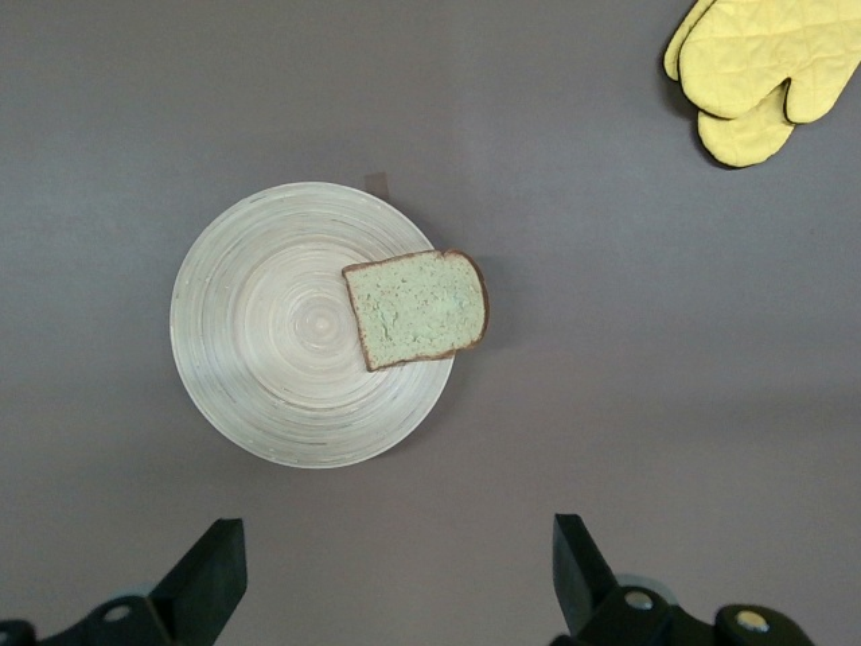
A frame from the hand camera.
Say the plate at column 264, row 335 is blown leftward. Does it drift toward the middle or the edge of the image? The edge.
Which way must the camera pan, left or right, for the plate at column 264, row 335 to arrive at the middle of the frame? Left.
